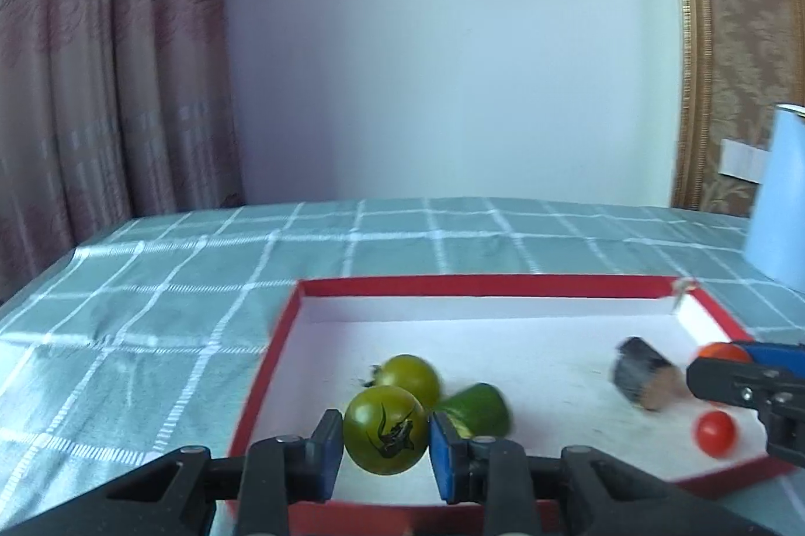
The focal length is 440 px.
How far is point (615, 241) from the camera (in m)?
0.476
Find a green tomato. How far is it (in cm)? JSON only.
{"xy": [385, 428], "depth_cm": 14.2}
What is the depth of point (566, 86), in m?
0.928
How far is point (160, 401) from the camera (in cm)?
24.7
